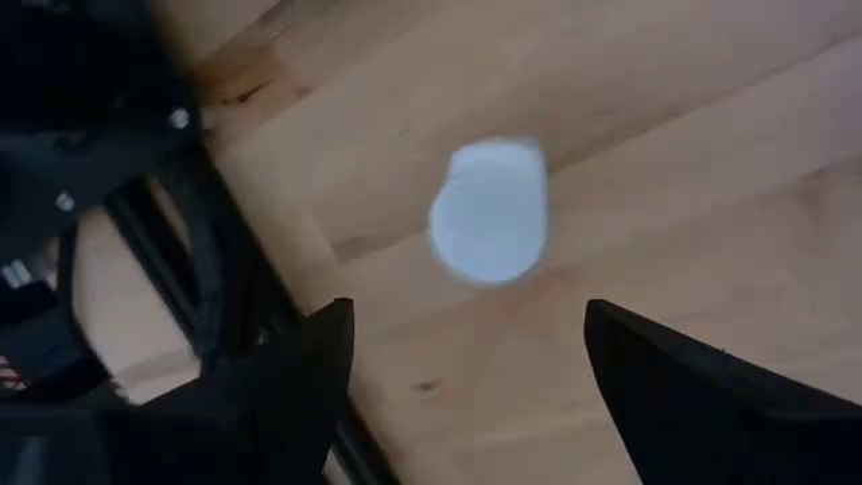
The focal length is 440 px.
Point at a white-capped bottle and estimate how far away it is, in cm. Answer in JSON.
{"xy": [490, 213], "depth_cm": 14.9}
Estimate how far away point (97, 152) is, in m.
0.241
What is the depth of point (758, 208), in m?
0.207
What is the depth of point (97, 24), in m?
0.221
